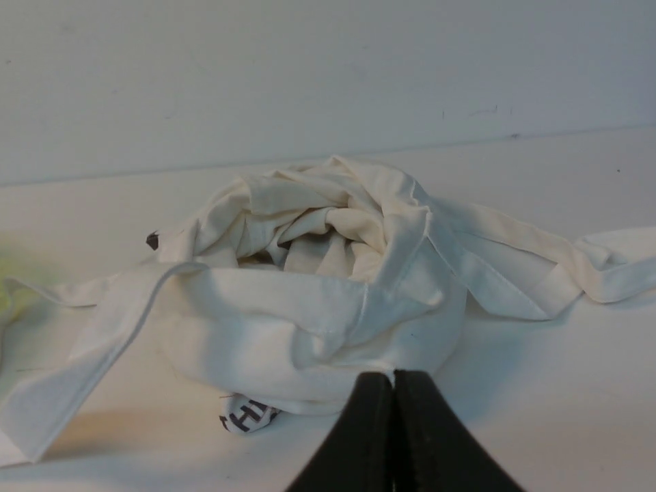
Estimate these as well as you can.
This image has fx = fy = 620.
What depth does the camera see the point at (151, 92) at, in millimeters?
542
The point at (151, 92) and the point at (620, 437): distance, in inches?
17.5
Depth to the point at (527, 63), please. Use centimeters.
51.8
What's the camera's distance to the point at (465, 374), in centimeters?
34.1
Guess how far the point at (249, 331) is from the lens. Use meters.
0.291
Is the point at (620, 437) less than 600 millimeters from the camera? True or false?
true
